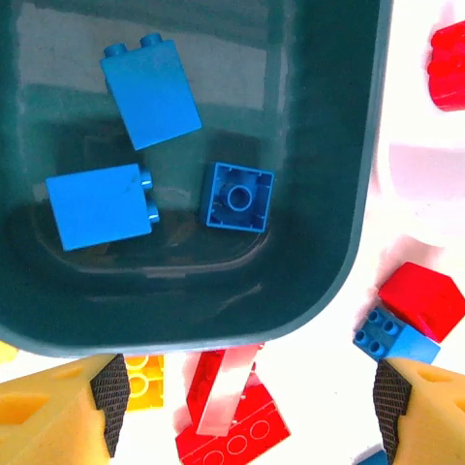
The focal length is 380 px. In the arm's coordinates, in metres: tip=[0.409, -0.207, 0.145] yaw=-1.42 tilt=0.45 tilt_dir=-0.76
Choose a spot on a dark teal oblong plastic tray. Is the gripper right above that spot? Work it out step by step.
Dark teal oblong plastic tray: pixel (356, 174)
Spot straight below the gripper: (169, 259)
Error right in the picture: about 0.073 m
Error up in the picture: about 0.047 m
Picture right, in the arm's axes = (cos(yaw), sin(yaw)) = (cos(-1.42), sin(-1.42)) = (0.150, -0.989)
Picture up, in the arm's axes = (-sin(yaw), cos(yaw)) = (0.989, 0.150)
Move = error right * picture right + error up * picture up = 0.073 * (0.150, -0.989) + 0.047 * (0.989, 0.150) = (0.057, -0.065) m
New position = tip + move = (0.409, -0.207) + (0.057, -0.065) = (0.466, -0.272) m
Length of the move = sqrt(0.057^2 + (-0.065)^2) = 0.086 m
Lined up (within 0.02 m)? 0.086 >= 0.02, so no
